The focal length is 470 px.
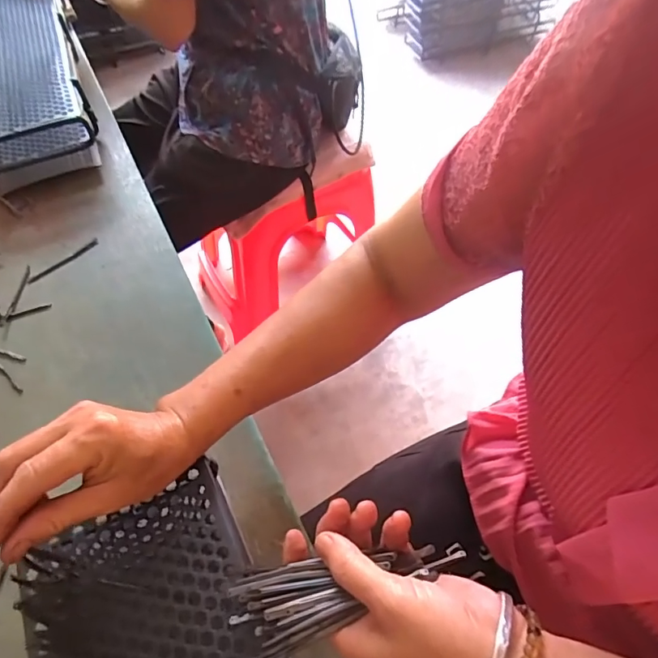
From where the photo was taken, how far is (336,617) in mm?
255

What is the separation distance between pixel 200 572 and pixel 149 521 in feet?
0.16

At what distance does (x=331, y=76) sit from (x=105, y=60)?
166.5cm

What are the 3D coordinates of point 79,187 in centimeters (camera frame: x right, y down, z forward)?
(-35.5, -19.9, 63.3)

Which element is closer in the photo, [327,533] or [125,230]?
[327,533]

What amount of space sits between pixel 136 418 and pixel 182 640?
0.450 feet

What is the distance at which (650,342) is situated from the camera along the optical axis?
0.752 feet

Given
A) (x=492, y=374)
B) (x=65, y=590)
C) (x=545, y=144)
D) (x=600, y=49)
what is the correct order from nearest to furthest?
1. (x=600, y=49)
2. (x=545, y=144)
3. (x=65, y=590)
4. (x=492, y=374)

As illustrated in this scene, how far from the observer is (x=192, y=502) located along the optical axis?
1.015 feet

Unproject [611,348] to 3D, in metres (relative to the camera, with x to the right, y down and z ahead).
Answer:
(0.131, 0.010, 0.238)

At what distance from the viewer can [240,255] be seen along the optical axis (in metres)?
0.94

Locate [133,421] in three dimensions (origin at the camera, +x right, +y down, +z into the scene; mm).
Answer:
(-123, 58, 277)

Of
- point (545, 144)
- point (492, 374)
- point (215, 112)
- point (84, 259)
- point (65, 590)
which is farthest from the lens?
point (492, 374)

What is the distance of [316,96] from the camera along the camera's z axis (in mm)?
787

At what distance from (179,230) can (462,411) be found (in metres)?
0.77

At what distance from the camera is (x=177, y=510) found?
11.95 inches

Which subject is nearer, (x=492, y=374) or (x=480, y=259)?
(x=480, y=259)

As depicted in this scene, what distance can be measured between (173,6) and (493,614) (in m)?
0.73

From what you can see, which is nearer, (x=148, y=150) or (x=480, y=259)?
(x=480, y=259)

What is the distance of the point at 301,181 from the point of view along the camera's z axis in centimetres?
86.4

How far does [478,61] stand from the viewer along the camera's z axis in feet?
7.45

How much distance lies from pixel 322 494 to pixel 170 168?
2.435ft

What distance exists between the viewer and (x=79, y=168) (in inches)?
24.87
